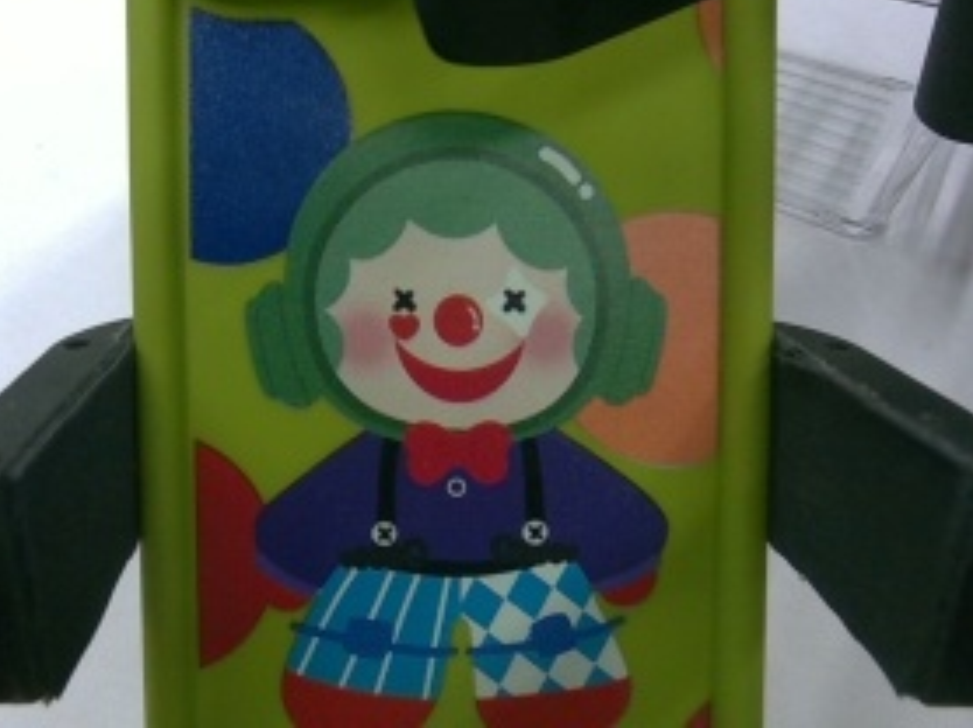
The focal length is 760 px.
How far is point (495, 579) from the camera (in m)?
0.08
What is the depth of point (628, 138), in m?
0.08
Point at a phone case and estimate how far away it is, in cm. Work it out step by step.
Position in the image: (456, 246)
Edge pixels: (138, 307), (768, 307)
Span in the image = 768 − 138 = 630 px
True span ≈ 6.8 cm
Depth = focal length × true span ÷ span in the image = 760 × 6.8 ÷ 630 = 8.2 cm
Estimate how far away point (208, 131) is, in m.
0.08
